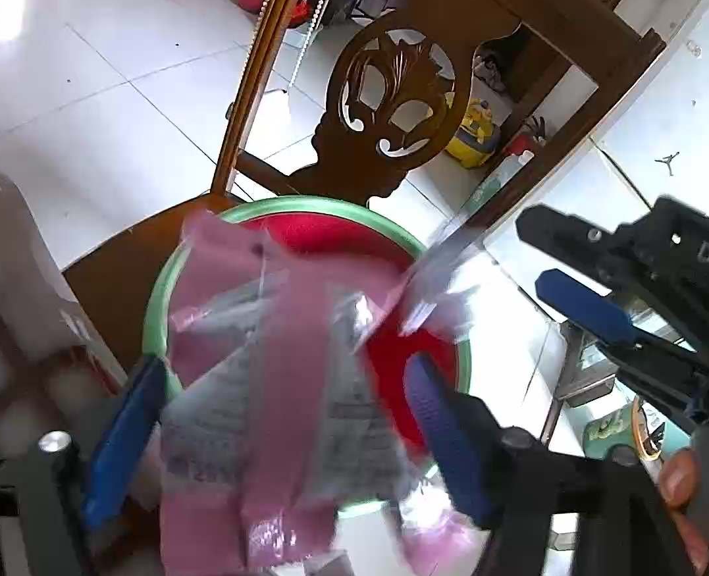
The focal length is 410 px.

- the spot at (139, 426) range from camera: 3.4 inches
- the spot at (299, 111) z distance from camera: 56.8 inches
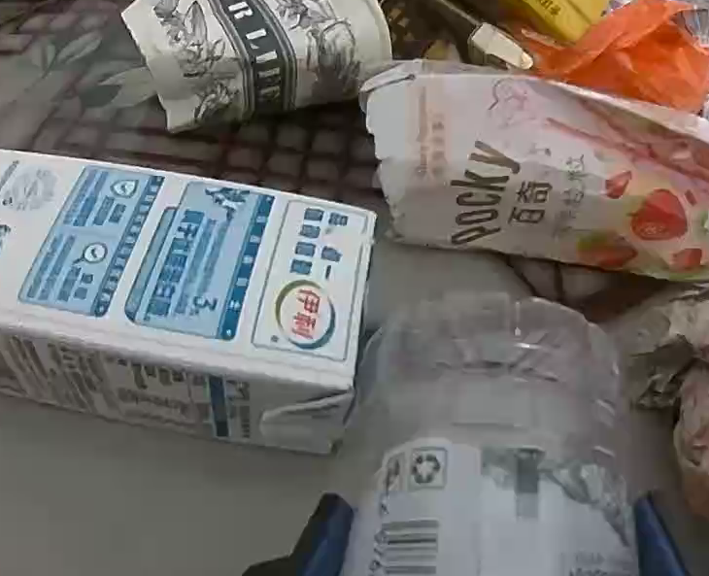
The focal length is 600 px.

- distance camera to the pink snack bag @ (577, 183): 6.6 inches
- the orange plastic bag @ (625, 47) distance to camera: 8.5 inches
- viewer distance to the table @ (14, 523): 4.9 inches
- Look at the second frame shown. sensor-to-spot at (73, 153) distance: 7.8 inches
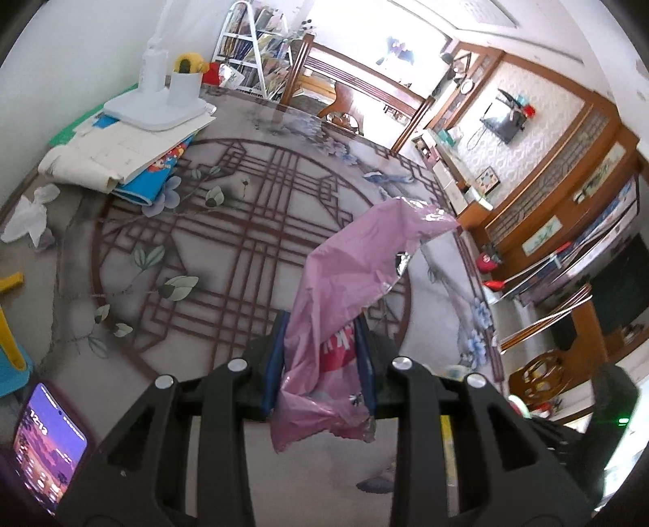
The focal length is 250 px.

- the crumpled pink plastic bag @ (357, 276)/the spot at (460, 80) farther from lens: The spot at (460, 80)
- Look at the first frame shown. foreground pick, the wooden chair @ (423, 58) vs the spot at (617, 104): The spot at (617, 104)
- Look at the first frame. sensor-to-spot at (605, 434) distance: 49.4 inches
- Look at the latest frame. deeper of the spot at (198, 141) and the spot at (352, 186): The spot at (352, 186)
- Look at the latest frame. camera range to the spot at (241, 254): 10.6 inches
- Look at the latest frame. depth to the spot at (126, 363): 5.9 inches
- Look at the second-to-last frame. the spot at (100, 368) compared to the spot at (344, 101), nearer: The spot at (100, 368)
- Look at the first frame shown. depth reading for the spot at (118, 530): 4.2 inches
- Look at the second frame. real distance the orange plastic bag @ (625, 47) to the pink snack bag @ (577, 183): 3.7 inches
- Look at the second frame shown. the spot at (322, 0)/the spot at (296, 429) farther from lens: The spot at (322, 0)
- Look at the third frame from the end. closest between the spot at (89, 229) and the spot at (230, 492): The spot at (230, 492)
